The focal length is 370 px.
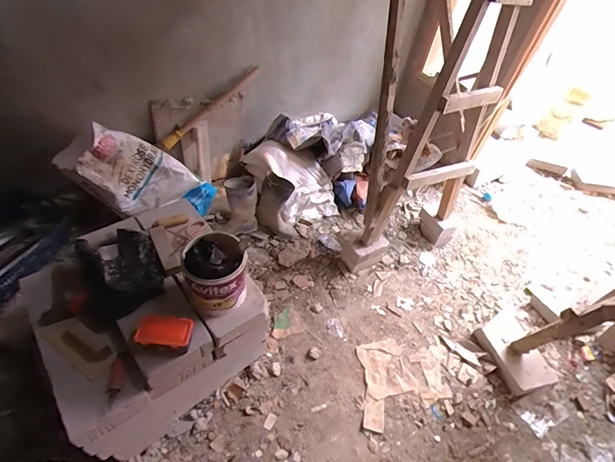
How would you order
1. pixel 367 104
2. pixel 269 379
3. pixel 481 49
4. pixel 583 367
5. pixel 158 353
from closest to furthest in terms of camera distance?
1. pixel 158 353
2. pixel 269 379
3. pixel 583 367
4. pixel 481 49
5. pixel 367 104

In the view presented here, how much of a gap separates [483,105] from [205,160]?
4.745 ft

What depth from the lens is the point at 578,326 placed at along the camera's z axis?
1.35m

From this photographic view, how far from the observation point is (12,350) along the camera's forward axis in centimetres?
150.1

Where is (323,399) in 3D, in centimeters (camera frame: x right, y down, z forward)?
(6.3, 67.2, 145.9)

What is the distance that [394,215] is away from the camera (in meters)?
2.24

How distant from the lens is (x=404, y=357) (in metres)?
1.62

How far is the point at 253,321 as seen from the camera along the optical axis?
3.853 ft

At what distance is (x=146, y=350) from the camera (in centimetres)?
102.0

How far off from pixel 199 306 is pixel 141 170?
0.95m

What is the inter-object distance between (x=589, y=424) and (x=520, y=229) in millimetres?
1149

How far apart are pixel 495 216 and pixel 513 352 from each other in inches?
40.23

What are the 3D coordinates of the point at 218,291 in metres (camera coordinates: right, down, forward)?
(-0.254, 0.172, 1.044)

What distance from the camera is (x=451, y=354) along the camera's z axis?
1.65m

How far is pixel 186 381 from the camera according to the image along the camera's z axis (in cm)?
115.1

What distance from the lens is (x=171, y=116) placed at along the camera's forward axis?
82.49 inches

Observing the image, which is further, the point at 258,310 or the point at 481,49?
the point at 481,49

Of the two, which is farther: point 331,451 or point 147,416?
point 331,451

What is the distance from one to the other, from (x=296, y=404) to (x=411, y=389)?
0.49 metres

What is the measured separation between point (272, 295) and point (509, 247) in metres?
1.44

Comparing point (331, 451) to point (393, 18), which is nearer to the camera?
point (331, 451)

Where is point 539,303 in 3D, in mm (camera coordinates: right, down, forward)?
(1198, 372, 1888)

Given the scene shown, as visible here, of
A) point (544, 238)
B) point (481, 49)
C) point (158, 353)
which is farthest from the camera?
point (544, 238)
